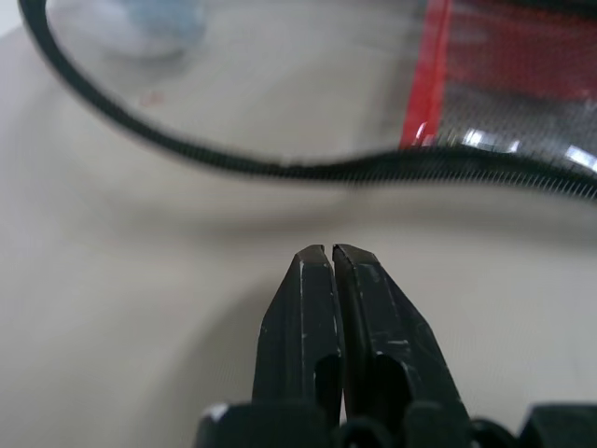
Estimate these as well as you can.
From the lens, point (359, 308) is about sixty-eight millimetres away.
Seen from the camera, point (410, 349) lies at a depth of sixty-two millimetres.
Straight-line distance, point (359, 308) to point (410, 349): eleven millimetres.
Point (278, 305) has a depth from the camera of seventy-three millimetres.
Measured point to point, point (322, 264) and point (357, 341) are nineteen millimetres apart.
